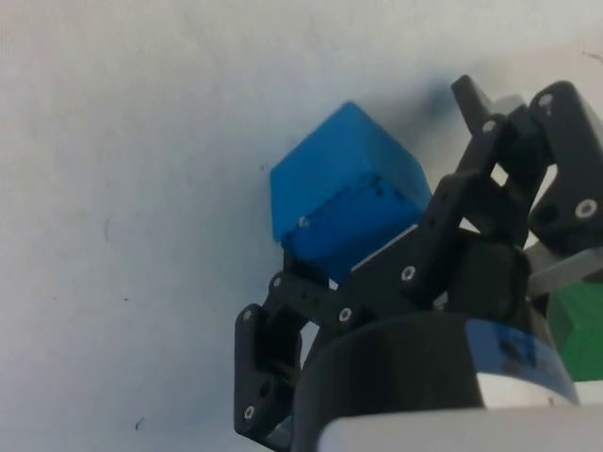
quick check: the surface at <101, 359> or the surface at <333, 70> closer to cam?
The surface at <333, 70>

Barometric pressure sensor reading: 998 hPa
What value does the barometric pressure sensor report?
The barometric pressure sensor reports 998 hPa.

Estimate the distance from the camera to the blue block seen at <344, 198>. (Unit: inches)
8.2 inches

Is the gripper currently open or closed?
The gripper is open.

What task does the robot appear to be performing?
Picking up a blue block

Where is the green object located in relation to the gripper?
Next to its right side

